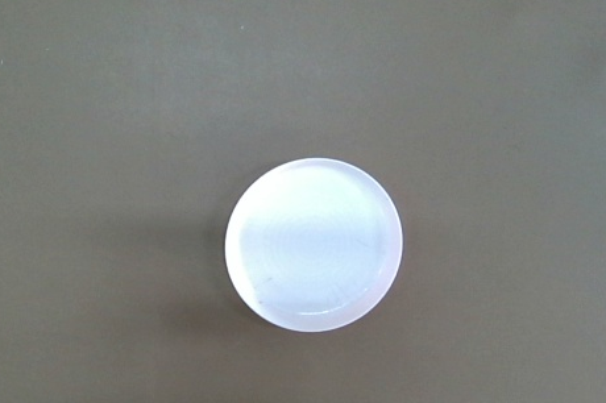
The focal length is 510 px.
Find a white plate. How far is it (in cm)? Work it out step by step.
Location: (312, 245)
Edges: (225, 244), (401, 244)
Span in the image = 401 − 225 = 176 px
True span ≈ 18.3 cm
Distance from the camera = focal length × true span ÷ span in the image = 510 × 18.3 ÷ 176 = 53.0 cm
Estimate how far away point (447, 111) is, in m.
0.52
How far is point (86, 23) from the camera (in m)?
0.50
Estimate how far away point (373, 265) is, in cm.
54.7
